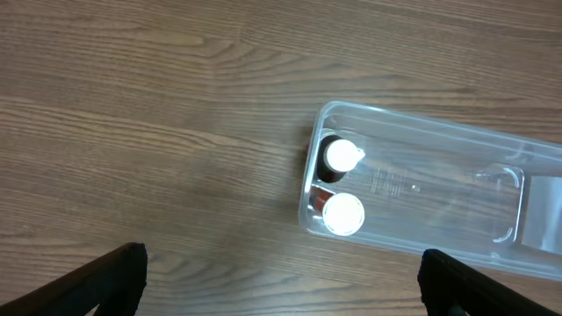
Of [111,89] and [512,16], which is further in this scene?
[512,16]

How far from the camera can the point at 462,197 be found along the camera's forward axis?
381 mm

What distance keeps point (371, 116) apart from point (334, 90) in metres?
0.06

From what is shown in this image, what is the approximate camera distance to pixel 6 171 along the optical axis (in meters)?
0.35

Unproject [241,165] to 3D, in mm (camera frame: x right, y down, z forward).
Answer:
(-52, 8, 367)

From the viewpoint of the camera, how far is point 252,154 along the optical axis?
368 millimetres

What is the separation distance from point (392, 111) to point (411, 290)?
0.24 m

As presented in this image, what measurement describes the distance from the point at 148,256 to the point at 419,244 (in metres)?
0.35

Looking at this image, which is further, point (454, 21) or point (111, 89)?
point (454, 21)

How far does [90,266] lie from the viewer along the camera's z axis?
0.07m

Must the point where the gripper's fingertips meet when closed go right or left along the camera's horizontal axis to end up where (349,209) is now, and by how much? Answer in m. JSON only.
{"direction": "right", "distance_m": 0.055}

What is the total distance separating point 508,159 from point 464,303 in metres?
0.41

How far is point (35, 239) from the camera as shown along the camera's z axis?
1.143ft

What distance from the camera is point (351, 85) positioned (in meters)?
0.38

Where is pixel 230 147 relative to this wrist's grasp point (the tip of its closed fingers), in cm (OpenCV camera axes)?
(-6.6, -4.8, 27.2)

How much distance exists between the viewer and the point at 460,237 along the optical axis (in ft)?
1.24

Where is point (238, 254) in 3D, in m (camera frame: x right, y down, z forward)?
(-0.056, 0.120, 0.360)

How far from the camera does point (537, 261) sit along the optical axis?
382mm

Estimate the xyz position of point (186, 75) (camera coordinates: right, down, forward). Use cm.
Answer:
(-12.4, -10.9, 36.9)

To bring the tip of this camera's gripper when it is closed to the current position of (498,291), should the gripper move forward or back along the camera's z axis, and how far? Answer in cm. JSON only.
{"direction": "back", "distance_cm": 3.0}

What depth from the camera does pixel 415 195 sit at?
0.38 m

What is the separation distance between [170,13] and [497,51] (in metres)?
0.45

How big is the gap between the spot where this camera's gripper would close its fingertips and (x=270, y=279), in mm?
292

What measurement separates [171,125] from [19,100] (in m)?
0.19
